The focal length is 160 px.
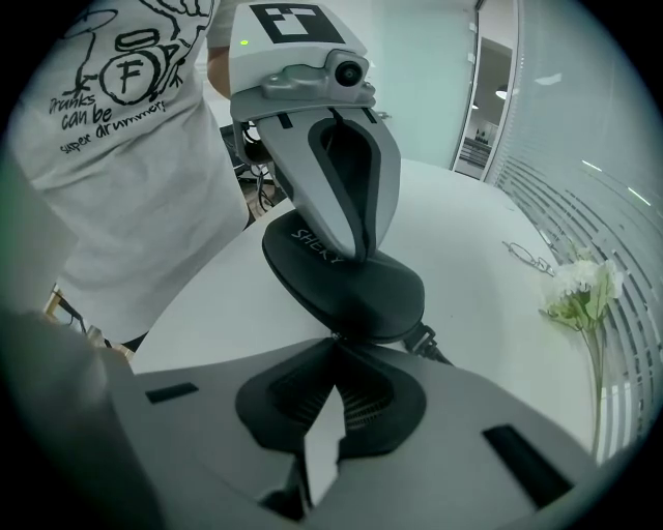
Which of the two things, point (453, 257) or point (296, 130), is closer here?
point (296, 130)

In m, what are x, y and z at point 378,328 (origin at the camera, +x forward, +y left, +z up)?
(0.083, -0.025, -0.038)

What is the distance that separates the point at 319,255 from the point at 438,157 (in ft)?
6.228

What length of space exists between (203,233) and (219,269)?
0.330 feet

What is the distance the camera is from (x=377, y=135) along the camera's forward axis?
0.106 metres

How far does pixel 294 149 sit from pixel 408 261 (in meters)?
0.156

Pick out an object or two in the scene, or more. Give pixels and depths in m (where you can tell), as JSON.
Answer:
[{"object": "black glasses case", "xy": [347, 286]}, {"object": "white table", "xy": [486, 312]}, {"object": "short strap", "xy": [428, 340], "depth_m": 0.104}]

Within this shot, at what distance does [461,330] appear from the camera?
0.113 meters

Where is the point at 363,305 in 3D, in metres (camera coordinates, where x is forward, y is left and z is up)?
(0.100, -0.019, -0.028)

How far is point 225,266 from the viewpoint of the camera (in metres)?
0.164

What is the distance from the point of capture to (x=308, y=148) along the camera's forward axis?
9.4 centimetres

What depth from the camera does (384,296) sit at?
0.338 ft

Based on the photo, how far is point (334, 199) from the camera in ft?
0.317

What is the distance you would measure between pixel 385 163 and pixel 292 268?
0.357 ft

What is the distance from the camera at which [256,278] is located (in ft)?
0.499

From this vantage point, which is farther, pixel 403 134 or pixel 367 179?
pixel 403 134

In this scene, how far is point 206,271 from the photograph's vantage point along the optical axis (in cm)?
16.0

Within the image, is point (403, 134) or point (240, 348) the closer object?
point (240, 348)
